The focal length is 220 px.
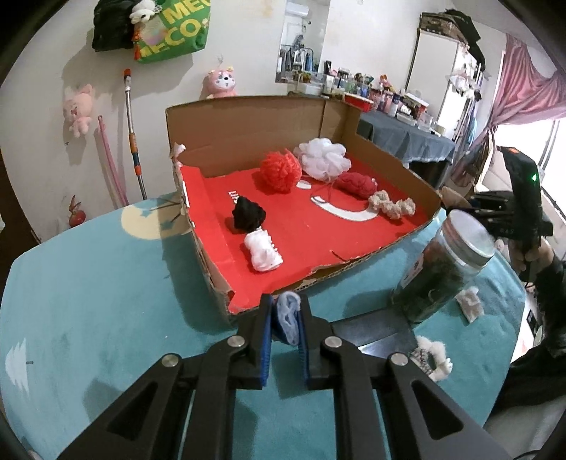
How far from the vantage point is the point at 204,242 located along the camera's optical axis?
0.212 meters

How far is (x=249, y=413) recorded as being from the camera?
0.134 m

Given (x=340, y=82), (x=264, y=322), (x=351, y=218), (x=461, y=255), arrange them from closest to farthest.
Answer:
(x=264, y=322)
(x=461, y=255)
(x=351, y=218)
(x=340, y=82)

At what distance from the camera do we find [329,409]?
0.142 meters

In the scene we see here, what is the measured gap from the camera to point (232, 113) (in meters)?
0.282

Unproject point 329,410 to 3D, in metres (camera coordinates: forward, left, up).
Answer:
(0.141, -0.039, -0.140)

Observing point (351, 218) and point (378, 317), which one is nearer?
point (378, 317)

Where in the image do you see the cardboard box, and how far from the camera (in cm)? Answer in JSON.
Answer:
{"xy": [247, 130], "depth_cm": 31.6}

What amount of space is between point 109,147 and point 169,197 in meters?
0.960

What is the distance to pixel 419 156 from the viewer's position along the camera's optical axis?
102.5 cm

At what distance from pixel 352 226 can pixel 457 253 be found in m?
0.175

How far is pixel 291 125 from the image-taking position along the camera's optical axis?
0.350 metres

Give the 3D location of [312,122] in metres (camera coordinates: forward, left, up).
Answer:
(0.364, -0.054, 0.236)

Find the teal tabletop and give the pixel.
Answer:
(88, 282)

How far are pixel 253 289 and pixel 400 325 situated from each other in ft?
0.450

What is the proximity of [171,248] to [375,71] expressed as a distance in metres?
1.848

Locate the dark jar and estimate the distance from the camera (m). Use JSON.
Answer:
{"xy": [442, 269], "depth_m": 0.145}

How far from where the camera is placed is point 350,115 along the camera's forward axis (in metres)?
0.379

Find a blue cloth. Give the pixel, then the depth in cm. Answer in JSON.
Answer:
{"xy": [287, 316], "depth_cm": 10.4}

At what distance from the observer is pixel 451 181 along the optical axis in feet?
6.578
